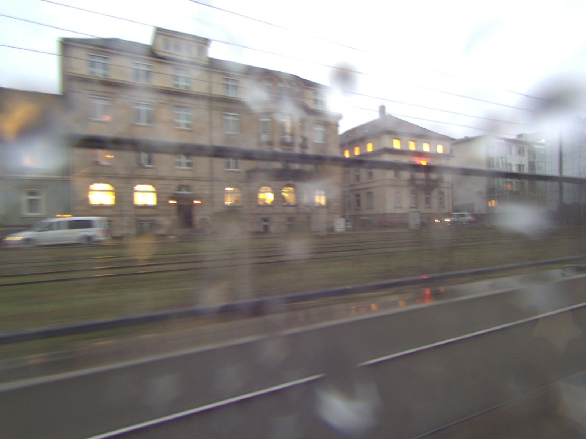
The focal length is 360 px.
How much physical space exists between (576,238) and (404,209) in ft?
154

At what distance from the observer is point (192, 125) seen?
11.2 feet

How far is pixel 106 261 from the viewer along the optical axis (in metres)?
8.98

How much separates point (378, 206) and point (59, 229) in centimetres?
3728

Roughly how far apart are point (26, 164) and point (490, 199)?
36.0 meters

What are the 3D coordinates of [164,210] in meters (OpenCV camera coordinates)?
(-0.64, -0.04, 1.84)

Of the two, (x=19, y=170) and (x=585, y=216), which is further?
(x=19, y=170)

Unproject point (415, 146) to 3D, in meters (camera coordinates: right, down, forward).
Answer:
(17.34, -9.91, 50.42)

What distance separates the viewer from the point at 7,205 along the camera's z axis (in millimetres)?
29776

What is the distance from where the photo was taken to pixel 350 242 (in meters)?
13.1

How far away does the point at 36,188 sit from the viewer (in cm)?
3070

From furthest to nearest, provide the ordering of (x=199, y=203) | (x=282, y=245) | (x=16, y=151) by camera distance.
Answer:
(x=199, y=203) > (x=16, y=151) > (x=282, y=245)

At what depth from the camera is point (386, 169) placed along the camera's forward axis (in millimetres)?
47879

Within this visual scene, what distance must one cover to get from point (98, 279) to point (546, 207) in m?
6.48

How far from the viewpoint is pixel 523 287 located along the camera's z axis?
10.3 ft

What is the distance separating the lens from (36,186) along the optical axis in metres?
30.6

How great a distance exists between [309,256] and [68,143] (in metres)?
31.2

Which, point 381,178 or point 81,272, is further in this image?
point 381,178

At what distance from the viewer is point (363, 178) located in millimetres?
51723

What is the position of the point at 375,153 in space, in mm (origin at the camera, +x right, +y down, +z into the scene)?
(11353, -8670, 49226)

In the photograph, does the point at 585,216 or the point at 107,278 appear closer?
the point at 585,216

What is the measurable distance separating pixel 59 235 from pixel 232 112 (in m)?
22.4

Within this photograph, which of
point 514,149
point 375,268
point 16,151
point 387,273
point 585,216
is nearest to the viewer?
point 585,216
